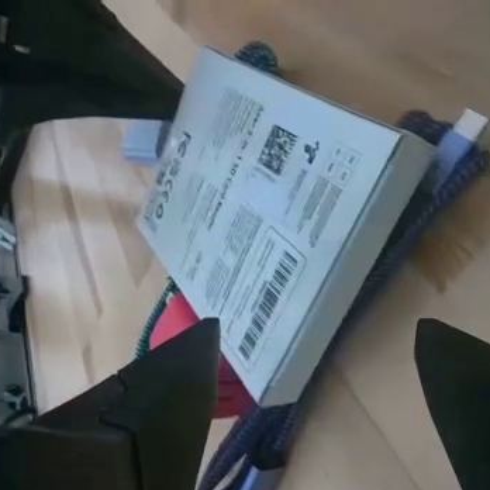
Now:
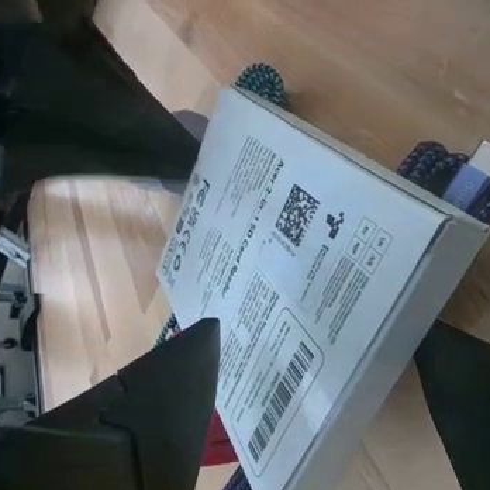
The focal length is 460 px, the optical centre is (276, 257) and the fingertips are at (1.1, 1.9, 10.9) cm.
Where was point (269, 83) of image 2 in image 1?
[264, 60]
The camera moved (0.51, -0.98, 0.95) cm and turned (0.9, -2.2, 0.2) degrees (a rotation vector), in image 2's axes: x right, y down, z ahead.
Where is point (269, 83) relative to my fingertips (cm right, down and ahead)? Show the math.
Match in image 1: (264, 60)
Lens distortion: small
Corrected for the turn = (264, 60) rotated by (-0.9, 2.2, -0.2) degrees = (281, 69)
Parallax in y = 69 - 83 = -14 px
Pixels from centre = 69 - 257 = -188 px
Depth = (focal length * move down - pixels from centre * move ahead) / parallax = (460 * (-0.98) - (-188) * 0.95) / (-14) = (-450.8 - (-178.6)) / (-14) = -272.2 / (-14) = 19.4 cm
Right of the camera = (x - centre x) * depth / focal length = (269 - 276) * 19.4 / 460 = -0.3 cm
Down from the camera = (y - centre y) * depth / focal length = (83 - 257) * 19.4 / 460 = -7.3 cm
From the fingertips = (right, down, depth) - fingertips = (-0.3, -7.3, 19.4) - (1.1, 1.9, 10.9) = (-1.4, -9.2, 8.5) cm
If I closed now, would that point be between the fingertips? no
